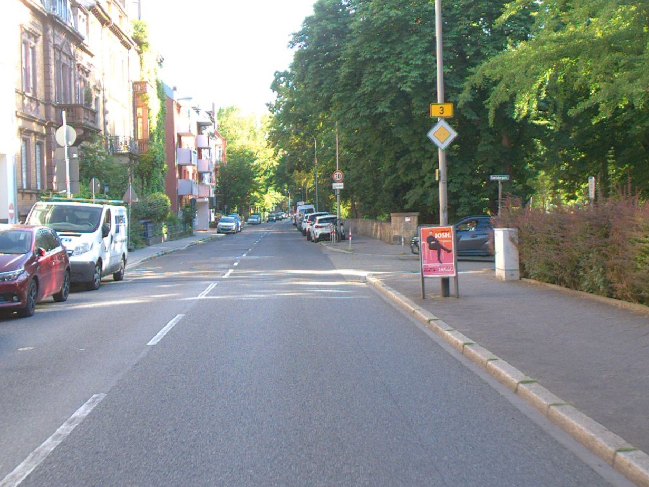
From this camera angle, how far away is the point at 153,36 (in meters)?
58.3

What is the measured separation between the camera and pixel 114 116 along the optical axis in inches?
1990

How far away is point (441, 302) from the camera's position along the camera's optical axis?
14673 mm

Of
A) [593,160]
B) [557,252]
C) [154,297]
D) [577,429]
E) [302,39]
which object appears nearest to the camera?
[577,429]

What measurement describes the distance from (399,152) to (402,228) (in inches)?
217

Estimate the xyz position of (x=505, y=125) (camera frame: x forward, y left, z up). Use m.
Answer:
(41.98, -8.91, 5.52)

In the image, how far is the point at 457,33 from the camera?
37167 millimetres

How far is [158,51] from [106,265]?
47643 millimetres

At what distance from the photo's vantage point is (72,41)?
39490mm

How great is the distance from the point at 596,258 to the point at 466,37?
31.4m

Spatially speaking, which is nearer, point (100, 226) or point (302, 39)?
point (100, 226)

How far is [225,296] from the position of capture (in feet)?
53.9

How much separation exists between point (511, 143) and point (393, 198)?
27.1 feet

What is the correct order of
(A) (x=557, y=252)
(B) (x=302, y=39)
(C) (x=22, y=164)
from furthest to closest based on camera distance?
1. (B) (x=302, y=39)
2. (C) (x=22, y=164)
3. (A) (x=557, y=252)

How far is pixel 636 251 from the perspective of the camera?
12367mm

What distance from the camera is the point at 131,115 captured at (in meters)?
56.1

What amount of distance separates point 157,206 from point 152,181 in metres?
9.49

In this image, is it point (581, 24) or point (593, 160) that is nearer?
point (581, 24)

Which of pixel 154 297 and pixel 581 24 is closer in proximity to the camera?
pixel 154 297

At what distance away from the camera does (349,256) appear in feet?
110

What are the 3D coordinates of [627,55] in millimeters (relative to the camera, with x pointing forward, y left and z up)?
(21920, -7746, 4592)

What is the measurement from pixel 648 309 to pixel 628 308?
0.30 meters

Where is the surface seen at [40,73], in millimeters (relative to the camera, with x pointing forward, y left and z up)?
(34859, 11789, 6743)
